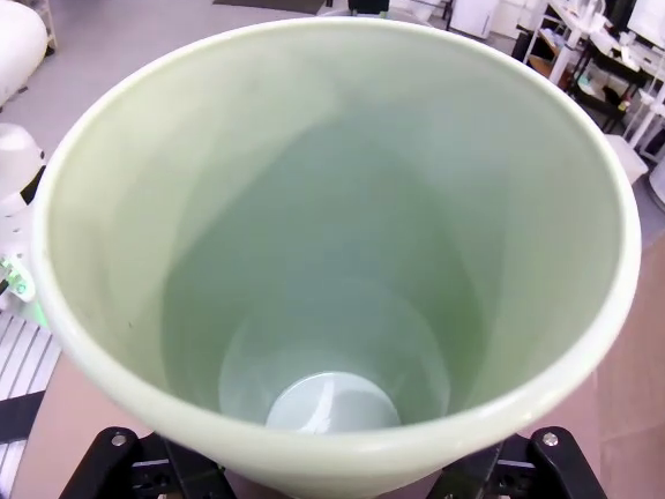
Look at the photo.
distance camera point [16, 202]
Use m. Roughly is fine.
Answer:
0.42
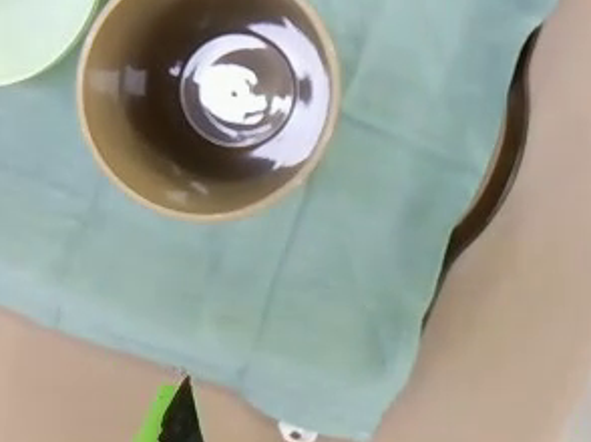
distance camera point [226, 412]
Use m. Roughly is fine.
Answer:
0.43
